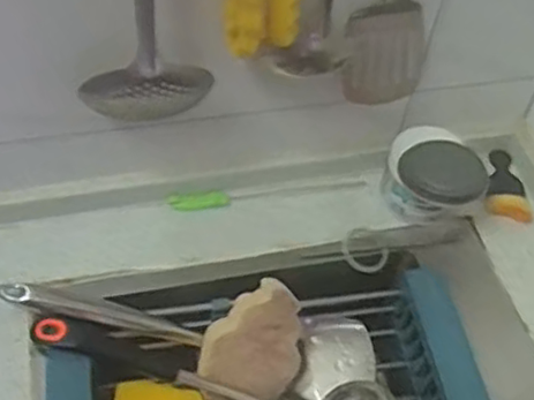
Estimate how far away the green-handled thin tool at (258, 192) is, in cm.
77.9
